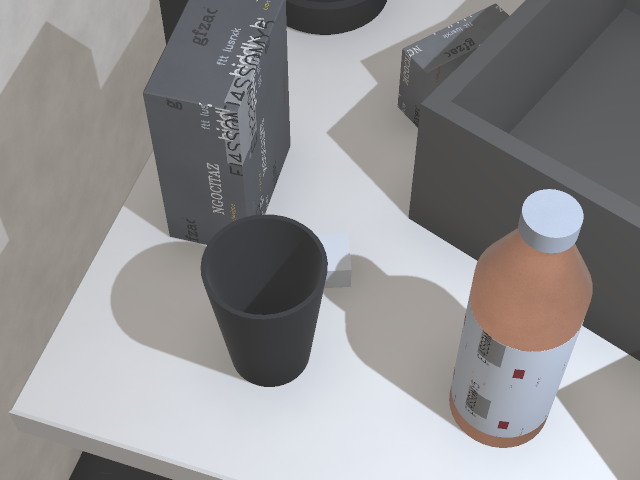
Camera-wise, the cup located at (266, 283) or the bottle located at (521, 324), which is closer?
The bottle.
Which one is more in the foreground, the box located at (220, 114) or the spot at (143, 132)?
The box located at (220, 114).
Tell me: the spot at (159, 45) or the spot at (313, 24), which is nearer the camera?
The spot at (313, 24).
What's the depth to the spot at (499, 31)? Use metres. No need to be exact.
0.73 meters.
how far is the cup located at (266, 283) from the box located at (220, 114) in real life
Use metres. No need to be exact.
0.12 meters.
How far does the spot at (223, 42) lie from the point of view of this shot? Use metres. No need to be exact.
0.68 meters.
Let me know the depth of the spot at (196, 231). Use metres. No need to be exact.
0.76 meters.
